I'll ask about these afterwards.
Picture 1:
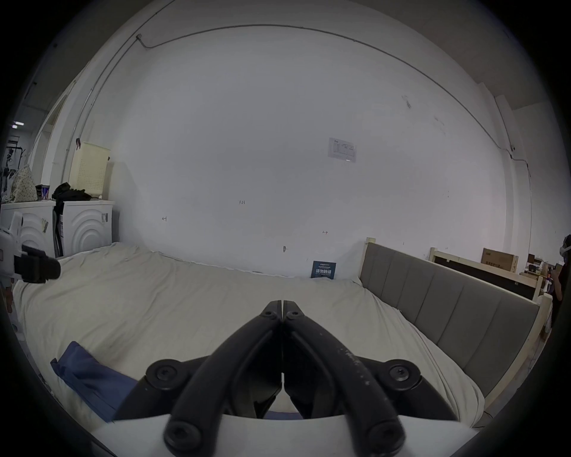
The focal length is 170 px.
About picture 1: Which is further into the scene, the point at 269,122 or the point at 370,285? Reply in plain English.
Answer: That's the point at 269,122.
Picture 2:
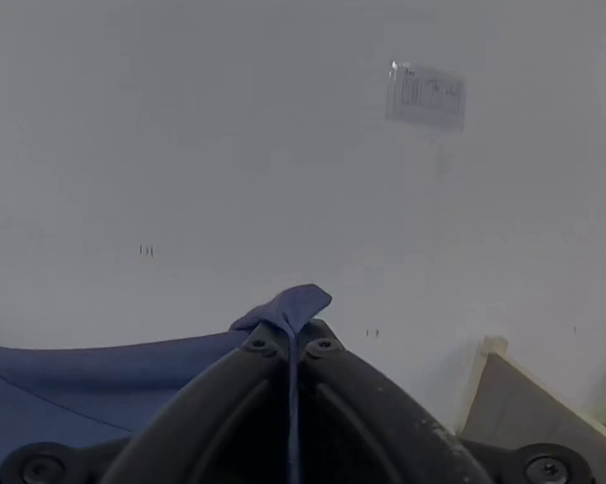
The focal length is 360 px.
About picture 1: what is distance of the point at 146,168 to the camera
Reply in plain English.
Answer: It's roughly 106.3 centimeters from the lens.
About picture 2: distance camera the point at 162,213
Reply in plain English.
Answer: Somewhere near 86.3 centimeters.
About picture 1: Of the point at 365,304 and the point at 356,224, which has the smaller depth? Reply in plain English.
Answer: That would be the point at 365,304.
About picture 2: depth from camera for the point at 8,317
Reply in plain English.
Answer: Roughly 87.7 centimeters.
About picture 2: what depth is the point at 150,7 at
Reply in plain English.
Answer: Looks like 77.1 centimeters.
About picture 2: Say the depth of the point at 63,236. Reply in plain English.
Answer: Maybe 85.4 centimeters.
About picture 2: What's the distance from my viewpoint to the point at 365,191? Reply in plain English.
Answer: About 89.0 centimeters from the camera.
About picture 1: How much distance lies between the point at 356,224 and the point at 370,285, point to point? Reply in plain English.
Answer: About 46.5 centimeters.
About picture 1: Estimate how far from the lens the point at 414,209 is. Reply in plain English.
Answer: Around 120.9 centimeters.
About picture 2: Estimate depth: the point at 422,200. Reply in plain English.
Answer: Depth: 90.4 centimeters.
